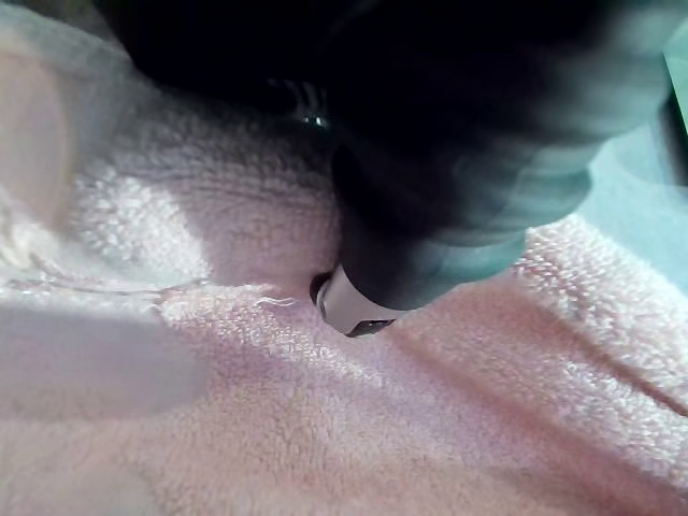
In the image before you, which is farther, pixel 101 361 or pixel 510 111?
pixel 101 361

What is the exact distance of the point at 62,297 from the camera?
0.125 metres

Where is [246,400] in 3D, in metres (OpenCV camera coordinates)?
(-0.041, 0.052, 0.127)

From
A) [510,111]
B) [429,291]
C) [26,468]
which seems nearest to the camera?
[510,111]

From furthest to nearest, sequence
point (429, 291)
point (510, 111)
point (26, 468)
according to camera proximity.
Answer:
1. point (26, 468)
2. point (429, 291)
3. point (510, 111)

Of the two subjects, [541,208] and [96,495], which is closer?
[541,208]

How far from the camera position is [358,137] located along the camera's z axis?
6.7cm

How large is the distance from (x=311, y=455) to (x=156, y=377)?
0.216 ft

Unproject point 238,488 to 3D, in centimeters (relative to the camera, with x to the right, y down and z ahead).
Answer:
(-4.3, 8.2, 12.1)

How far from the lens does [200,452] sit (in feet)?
0.402

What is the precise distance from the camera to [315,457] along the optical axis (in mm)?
125

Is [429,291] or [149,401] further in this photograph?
[149,401]

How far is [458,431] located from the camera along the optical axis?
128 mm

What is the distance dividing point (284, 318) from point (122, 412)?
0.224 feet

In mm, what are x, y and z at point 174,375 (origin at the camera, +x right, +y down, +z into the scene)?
(-68, 42, 125)

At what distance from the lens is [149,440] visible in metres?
0.121

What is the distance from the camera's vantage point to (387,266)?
0.263ft

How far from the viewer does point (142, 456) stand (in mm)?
119

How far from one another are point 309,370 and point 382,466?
47mm

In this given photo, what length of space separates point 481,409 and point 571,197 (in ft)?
0.295

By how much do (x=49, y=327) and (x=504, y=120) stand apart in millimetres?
162

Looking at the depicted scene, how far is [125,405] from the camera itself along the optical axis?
121 mm

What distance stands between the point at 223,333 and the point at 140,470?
5.5 cm
